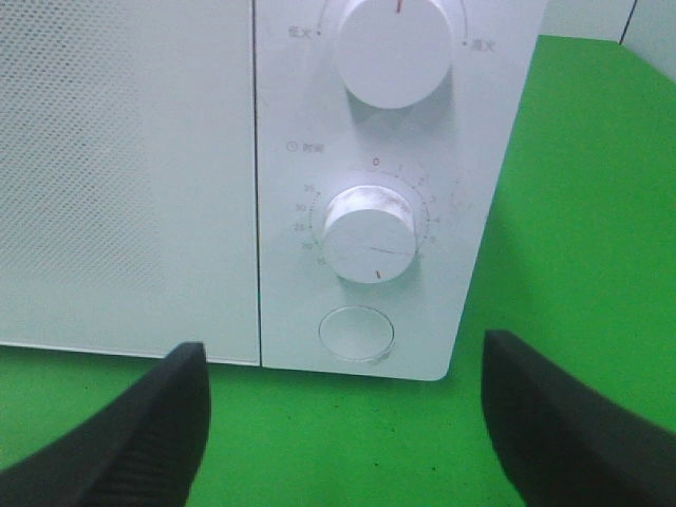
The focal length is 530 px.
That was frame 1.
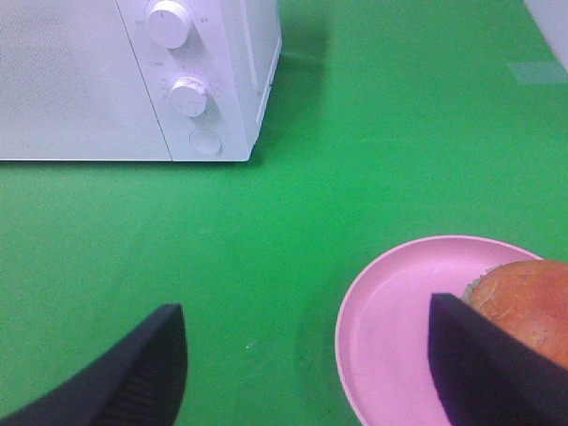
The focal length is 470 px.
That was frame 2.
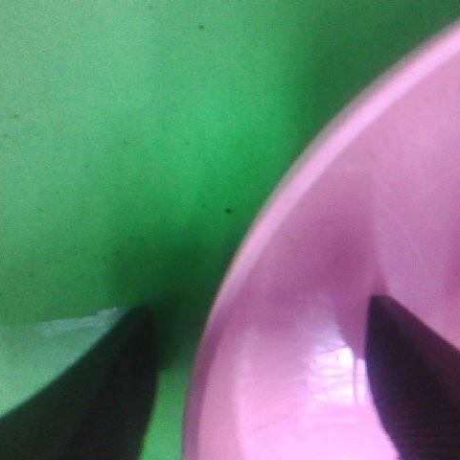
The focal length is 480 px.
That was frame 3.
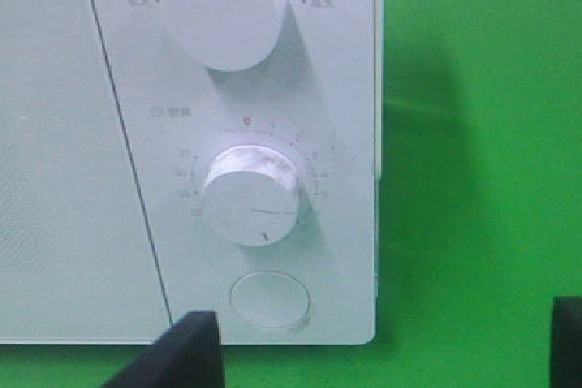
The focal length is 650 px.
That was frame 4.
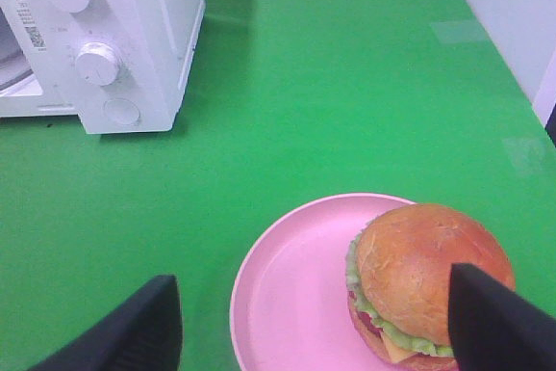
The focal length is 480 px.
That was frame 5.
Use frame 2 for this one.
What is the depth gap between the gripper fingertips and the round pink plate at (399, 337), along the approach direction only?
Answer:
22.2 centimeters
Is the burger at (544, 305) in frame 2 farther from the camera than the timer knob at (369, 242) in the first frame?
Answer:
yep
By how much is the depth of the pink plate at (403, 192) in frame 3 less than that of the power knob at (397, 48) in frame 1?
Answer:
5.0 centimeters
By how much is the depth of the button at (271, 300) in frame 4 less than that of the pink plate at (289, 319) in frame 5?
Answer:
10.1 centimeters
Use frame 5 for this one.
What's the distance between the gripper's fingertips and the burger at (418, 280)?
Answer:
20.1 centimeters
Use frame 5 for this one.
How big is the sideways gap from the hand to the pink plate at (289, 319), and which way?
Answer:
left by 1.1 centimeters
